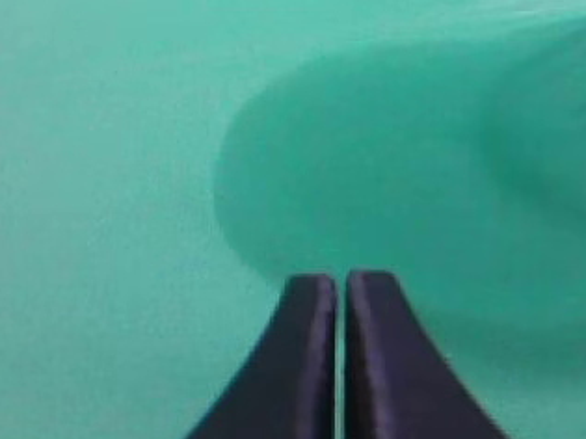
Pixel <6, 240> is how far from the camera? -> It's roughly 0.341m from the lens.
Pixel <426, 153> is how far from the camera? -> It's roughly 0.328m from the lens.
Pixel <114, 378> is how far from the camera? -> It's roughly 0.290m from the lens.
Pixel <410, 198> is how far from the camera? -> It's roughly 0.316m from the lens.
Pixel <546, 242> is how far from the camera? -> It's roughly 0.290m from the lens.
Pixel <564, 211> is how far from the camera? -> It's roughly 0.297m from the lens.
